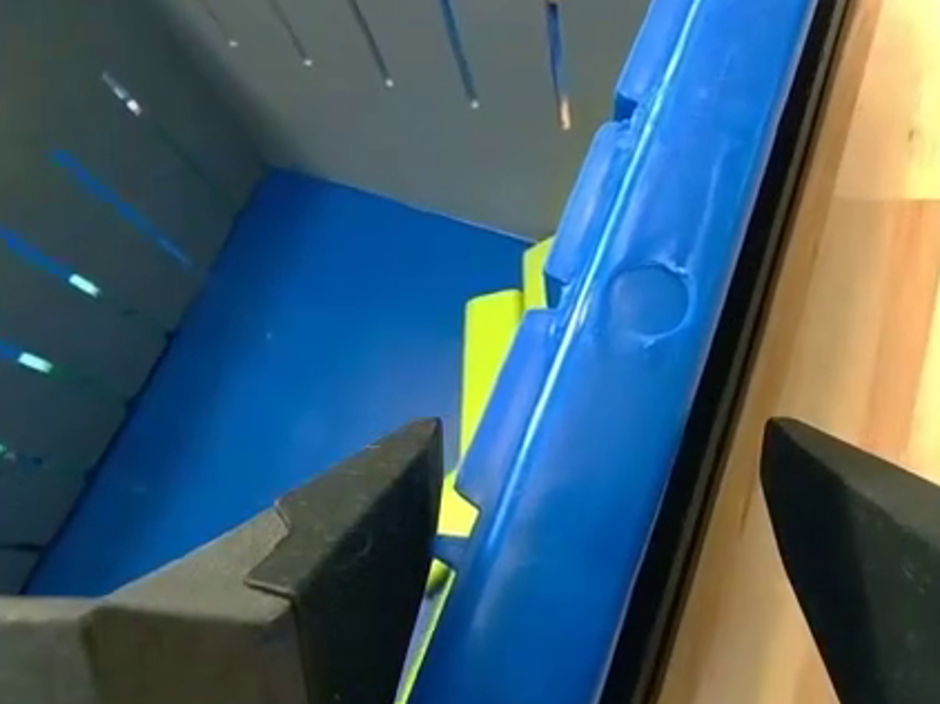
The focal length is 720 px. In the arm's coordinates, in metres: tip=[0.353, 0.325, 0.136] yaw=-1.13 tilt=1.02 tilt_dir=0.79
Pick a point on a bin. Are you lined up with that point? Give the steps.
Bin: at (217, 137)
Spot straight below the gripper: (612, 451)
Error right in the image ≈ -0.189 m
Error up in the image ≈ 0.197 m
Image right, in the arm's axes = (cos(yaw), sin(yaw)) = (cos(-1.13), sin(-1.13)) = (0.427, -0.904)
Image up, in the arm's axes = (-sin(yaw), cos(yaw)) = (0.904, 0.427)
Move = error right × image right + error up × image up = -0.189 × (0.427, -0.904) + 0.197 × (0.904, 0.427) = (0.097, 0.255) m
Target = tip + move = (0.353, 0.325) + (0.097, 0.255) = (0.450, 0.580) m
Length of the move = √(0.097² + 0.255²) = 0.273 m
Lined up (within 0.02 m)? 0.273 ≥ 0.02, so no
